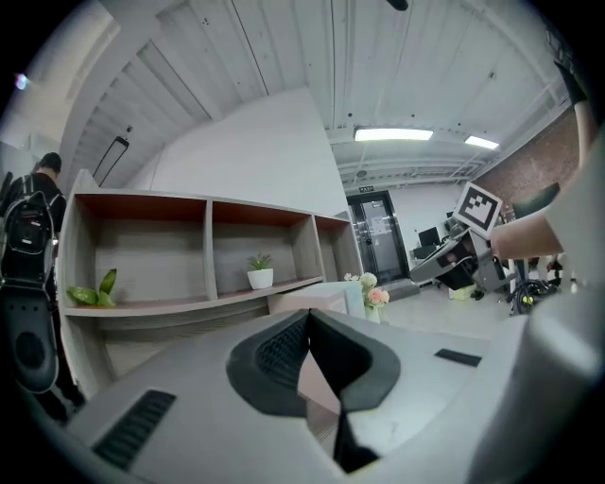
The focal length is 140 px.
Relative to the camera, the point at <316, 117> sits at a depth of 3.1 ft.
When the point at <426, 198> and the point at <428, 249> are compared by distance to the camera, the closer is the point at <428, 249>.
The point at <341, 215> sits 2.2 ft from the camera.
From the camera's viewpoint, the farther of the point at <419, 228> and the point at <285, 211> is the point at <419, 228>.
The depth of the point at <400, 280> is 9.7 ft.
